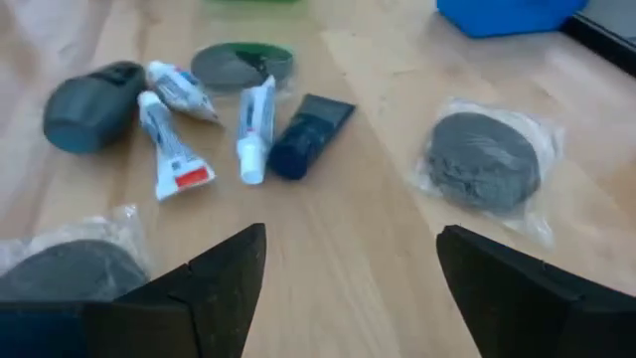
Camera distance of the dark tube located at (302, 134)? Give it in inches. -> The camera is 8.7 in from the dark tube located at (302, 134).
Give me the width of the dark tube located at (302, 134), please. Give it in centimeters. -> Best guess: 3.1 cm.
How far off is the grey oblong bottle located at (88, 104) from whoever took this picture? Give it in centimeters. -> Depth: 20.8 cm.
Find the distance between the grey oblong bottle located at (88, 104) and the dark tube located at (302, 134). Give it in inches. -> It's about 5.5 in.
